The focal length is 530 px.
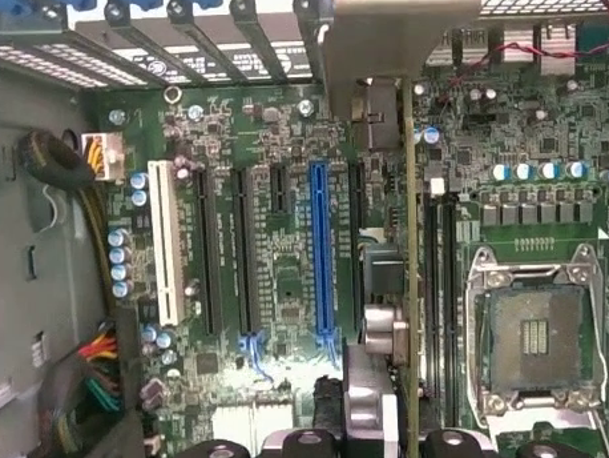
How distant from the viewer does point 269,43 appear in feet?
0.666

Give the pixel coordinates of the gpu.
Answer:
[411, 242]

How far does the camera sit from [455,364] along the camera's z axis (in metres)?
0.282

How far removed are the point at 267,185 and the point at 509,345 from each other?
0.519 ft

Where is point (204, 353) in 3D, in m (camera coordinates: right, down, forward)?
(-0.055, 0.069, 0.293)

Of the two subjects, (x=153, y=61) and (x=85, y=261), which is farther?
(x=85, y=261)

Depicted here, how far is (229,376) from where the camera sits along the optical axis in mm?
293

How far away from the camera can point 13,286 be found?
0.223 m

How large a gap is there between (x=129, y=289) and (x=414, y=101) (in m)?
0.183

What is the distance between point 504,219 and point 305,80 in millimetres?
127

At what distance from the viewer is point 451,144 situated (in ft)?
0.898

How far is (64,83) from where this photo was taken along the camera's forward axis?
254 millimetres

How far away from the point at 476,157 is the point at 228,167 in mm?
132

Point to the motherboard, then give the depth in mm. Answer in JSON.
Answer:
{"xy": [279, 269], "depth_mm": 286}

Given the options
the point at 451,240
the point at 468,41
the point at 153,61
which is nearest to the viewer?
the point at 153,61

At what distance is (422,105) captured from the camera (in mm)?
272

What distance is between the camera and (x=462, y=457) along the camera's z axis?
0.096m

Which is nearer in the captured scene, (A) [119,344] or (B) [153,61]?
(B) [153,61]

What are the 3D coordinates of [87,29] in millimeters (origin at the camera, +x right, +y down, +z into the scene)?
(-73, -67, 181)
